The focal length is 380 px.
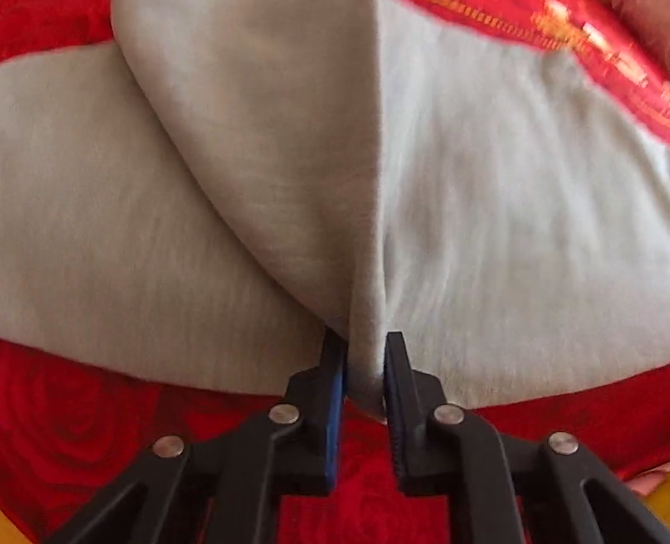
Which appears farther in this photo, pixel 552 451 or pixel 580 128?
pixel 580 128

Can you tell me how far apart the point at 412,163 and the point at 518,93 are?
10.2 centimetres

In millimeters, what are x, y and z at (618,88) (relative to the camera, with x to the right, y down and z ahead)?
(303, -193, 276)

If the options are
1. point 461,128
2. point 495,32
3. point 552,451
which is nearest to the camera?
point 552,451

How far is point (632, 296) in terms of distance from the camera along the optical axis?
0.516 ft

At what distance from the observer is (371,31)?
0.453ft

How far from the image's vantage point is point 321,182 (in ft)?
0.419

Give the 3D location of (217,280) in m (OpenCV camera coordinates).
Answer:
(-0.039, 0.003, 0.121)

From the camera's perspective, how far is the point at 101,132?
123 millimetres

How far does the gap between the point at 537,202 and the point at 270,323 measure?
0.437 ft

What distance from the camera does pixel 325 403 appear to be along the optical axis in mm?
83

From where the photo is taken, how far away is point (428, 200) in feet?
0.475

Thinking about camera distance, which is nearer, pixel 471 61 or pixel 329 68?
pixel 329 68

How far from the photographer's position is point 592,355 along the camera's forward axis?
143 mm

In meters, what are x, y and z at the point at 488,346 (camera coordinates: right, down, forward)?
(0.060, 0.030, 0.137)

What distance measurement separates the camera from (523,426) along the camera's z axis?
142 millimetres

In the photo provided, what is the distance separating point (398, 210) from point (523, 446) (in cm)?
9.7

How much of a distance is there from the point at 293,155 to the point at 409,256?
0.057 metres

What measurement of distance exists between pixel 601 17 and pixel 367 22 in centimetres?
73.8

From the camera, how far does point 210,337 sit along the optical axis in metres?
0.118

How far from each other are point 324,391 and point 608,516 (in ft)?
0.232

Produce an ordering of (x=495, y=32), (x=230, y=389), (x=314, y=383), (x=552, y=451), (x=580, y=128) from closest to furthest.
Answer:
1. (x=552, y=451)
2. (x=314, y=383)
3. (x=230, y=389)
4. (x=580, y=128)
5. (x=495, y=32)

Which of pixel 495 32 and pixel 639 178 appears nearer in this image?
pixel 639 178
